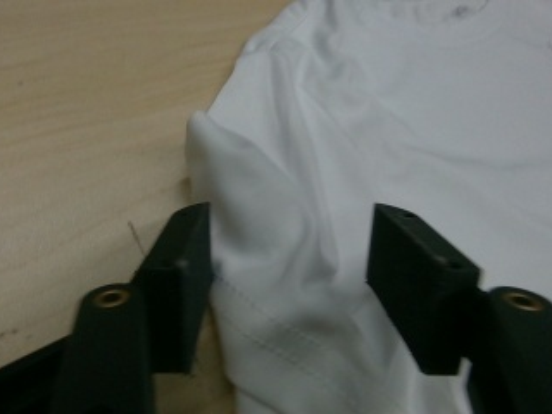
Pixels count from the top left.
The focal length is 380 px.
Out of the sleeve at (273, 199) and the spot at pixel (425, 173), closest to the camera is the sleeve at (273, 199).
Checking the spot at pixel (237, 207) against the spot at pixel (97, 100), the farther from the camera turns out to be the spot at pixel (97, 100).
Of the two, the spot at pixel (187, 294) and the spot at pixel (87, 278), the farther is the spot at pixel (87, 278).
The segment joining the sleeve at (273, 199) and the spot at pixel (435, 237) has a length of 41 millimeters.
